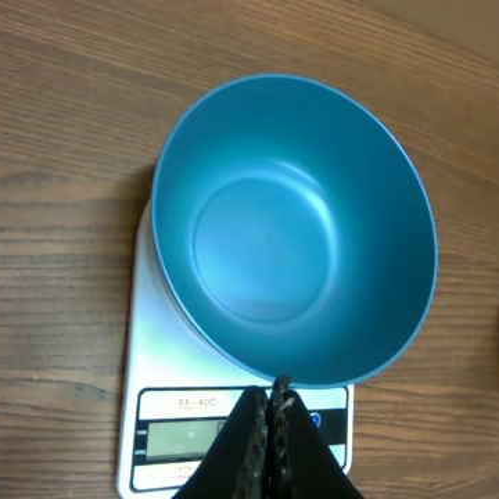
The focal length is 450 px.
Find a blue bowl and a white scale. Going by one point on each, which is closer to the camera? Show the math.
Blue bowl: at (294, 222), depth: about 30.2 cm
White scale: at (186, 383), depth: about 26.3 cm
Compare the depths: 26.3 < 30.2
Closer: white scale
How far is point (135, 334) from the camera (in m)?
0.26
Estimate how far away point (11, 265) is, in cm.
25.7
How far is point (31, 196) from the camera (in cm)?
27.1
